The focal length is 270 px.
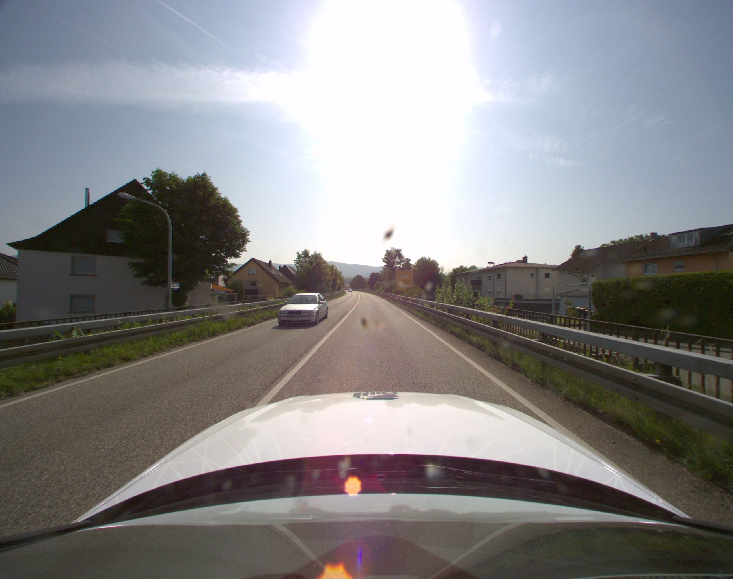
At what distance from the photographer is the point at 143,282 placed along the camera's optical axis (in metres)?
24.2

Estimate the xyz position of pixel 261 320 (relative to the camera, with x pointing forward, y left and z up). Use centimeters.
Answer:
(1366, 550, -158)

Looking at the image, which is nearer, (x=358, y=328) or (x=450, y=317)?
(x=450, y=317)

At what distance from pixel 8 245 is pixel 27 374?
24.6 meters

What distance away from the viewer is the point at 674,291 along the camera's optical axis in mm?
13983

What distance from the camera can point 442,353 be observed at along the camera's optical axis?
6.38 m

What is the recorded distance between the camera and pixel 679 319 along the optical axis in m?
13.7

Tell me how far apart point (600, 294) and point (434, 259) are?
173 ft

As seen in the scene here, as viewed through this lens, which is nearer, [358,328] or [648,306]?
[358,328]

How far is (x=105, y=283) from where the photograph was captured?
73.7 ft

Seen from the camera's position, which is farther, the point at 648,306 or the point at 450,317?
the point at 648,306

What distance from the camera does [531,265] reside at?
5411 cm

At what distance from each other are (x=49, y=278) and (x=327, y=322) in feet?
75.6

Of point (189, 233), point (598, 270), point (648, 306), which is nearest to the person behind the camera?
point (648, 306)

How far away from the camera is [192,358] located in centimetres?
642

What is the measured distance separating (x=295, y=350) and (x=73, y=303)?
2563 cm

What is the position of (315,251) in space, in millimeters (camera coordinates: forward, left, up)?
(40941, 8442, 5334)

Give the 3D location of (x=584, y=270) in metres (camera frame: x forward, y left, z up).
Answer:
(34.80, -27.06, 2.18)

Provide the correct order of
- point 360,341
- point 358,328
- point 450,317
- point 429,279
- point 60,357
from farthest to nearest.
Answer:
point 429,279 → point 358,328 → point 450,317 → point 360,341 → point 60,357

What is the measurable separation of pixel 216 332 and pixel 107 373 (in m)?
4.37

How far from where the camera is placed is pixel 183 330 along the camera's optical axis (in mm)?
8616

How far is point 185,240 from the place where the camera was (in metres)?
20.4

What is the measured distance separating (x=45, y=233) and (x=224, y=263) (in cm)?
1182
